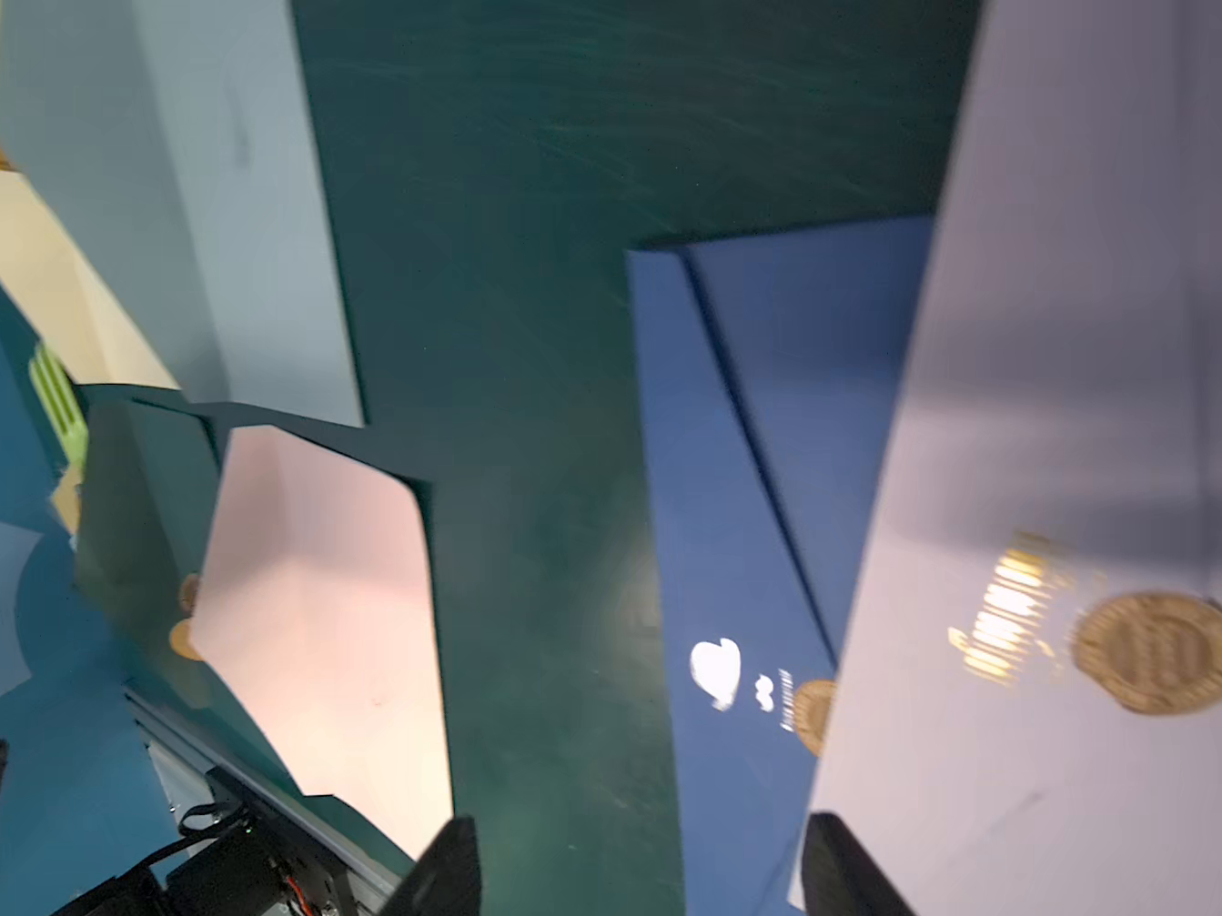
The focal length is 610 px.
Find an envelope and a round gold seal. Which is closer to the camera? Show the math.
Envelope: pixel (775, 320), depth ≈ 14.1 cm
Round gold seal: pixel (1164, 649), depth ≈ 11.6 cm
Depths: 11.6 < 14.1
Answer: round gold seal
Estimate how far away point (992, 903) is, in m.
0.152
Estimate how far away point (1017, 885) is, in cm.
14.7
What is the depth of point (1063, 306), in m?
0.110
